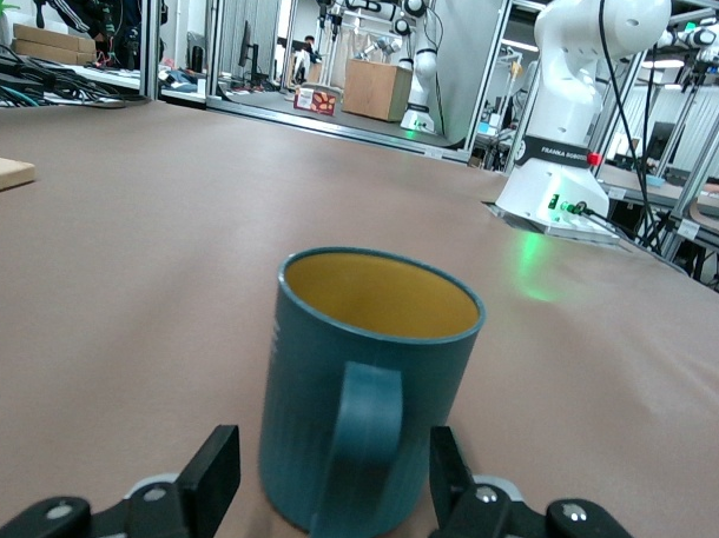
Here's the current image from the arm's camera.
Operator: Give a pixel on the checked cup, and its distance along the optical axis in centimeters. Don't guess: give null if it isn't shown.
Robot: null
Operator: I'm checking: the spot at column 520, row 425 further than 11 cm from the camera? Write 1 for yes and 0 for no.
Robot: 1
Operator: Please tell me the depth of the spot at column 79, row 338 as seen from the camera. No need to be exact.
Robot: roughly 26 cm
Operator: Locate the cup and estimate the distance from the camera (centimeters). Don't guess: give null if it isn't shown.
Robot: column 301, row 384, 15 cm
